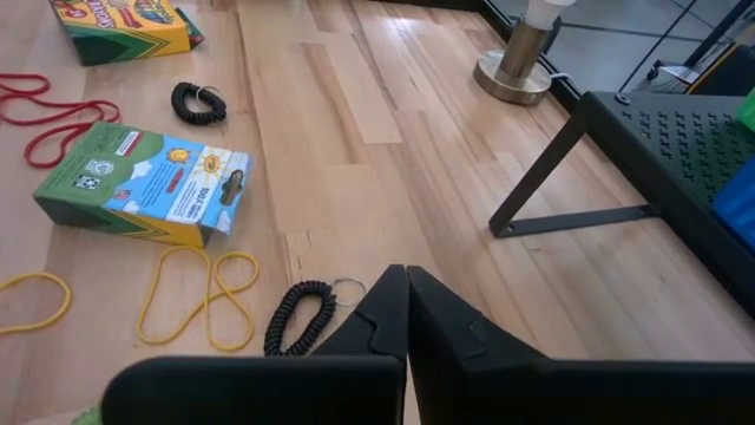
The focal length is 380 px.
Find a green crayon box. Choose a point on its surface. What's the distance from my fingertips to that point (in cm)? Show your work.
Where the fingertips would meet: pixel (411, 279), depth ~ 10.9 cm
Green crayon box: pixel (148, 182), depth ~ 24.7 cm
Forward = object depth - fingertip depth = 24.7 - 10.9 = 13.8 cm
Right of the fingertips ~ -15.8 cm
Down from the fingertips ~ -3.9 cm
Distance = sqrt(forward**2 + right**2 + down**2) = sqrt(13.8**2 + (-15.8)**2 + (-3.9)**2) = 21.3 cm
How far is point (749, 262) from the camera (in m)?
0.159
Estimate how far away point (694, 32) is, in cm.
356.3
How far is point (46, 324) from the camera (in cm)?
20.7
